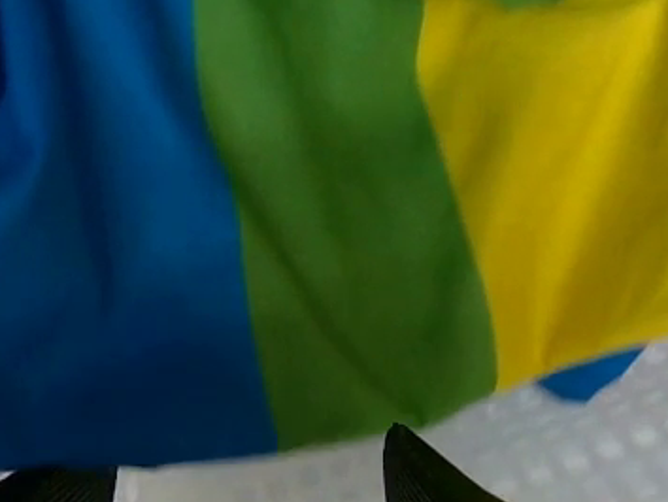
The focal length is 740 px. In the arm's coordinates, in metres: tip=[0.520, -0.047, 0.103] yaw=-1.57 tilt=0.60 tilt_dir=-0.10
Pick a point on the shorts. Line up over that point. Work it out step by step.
Shorts: pixel (299, 174)
Where the gripper would land: (246, 437)
Error right in the picture: about 0.012 m
Error up in the picture: about 0.050 m
Picture right, in the arm's axes = (cos(yaw), sin(yaw)) = (cos(-1.57), sin(-1.57)) = (0.001, -1.000)
Picture up, in the arm's axes = (-sin(yaw), cos(yaw)) = (1.000, 0.001)
Move = error right * picture right + error up * picture up = 0.012 * (0.001, -1.000) + 0.050 * (1.000, 0.001) = (0.050, -0.012) m
Target = tip + move = (0.520, -0.047) + (0.050, -0.012) = (0.570, -0.059) m
Length of the move = sqrt(0.050^2 + (-0.012)^2) = 0.051 m
Lined up before the move (within 0.02 m)? 0.051 >= 0.02, so no
